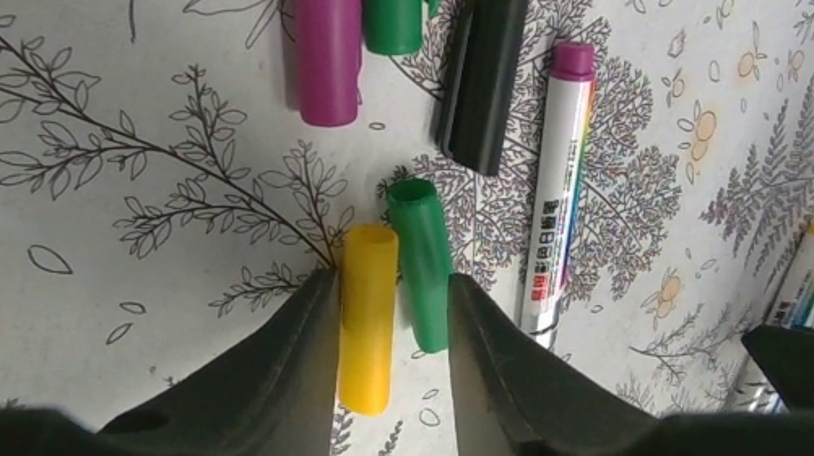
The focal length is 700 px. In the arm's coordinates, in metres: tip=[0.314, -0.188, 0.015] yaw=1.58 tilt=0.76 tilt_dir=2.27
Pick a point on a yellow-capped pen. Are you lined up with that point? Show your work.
Yellow-capped pen: pixel (371, 240)
Going straight down, the gripper lands at: (396, 286)
Gap right in the image: about -0.006 m
Gap up in the image: about 0.011 m
Image right, in the arm's axes = (cos(yaw), sin(yaw)) = (cos(1.58), sin(1.58)) = (-0.009, 1.000)
Image up, in the arm's axes = (-sin(yaw), cos(yaw)) = (-1.000, -0.009)
Move = gap right * image right + gap up * image up = -0.006 * (-0.009, 1.000) + 0.011 * (-1.000, -0.009) = (-0.011, -0.006) m
Target = tip + move = (0.314, -0.188) + (-0.011, -0.006) = (0.303, -0.194) m
Distance to move = sqrt((-0.011)^2 + (-0.006)^2) = 0.013 m
Lined up (within 0.02 m)? 0.013 < 0.02, so yes
